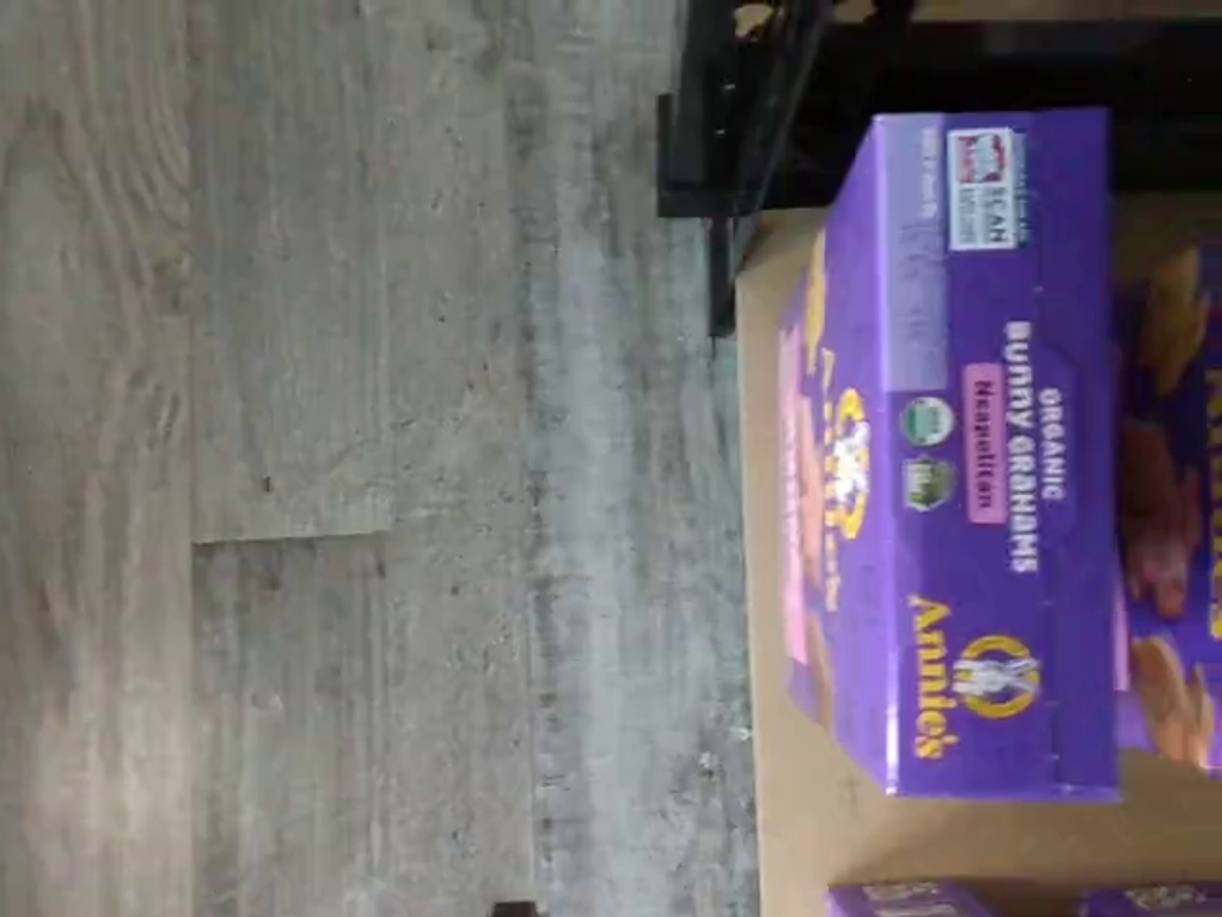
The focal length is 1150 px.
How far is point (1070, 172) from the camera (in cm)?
23.3
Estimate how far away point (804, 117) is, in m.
0.380
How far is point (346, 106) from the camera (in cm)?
51.8
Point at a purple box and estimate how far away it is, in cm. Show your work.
Location: (948, 402)
Endpoints: (942, 116), (954, 796)
Apparent size = √((954 − 942)² + (796 − 116)²) = 680 px
True size ≈ 13.5 cm
Distance from the camera = focal length × true size / apparent size = 1150 × 13.5 / 680 = 22.8 cm
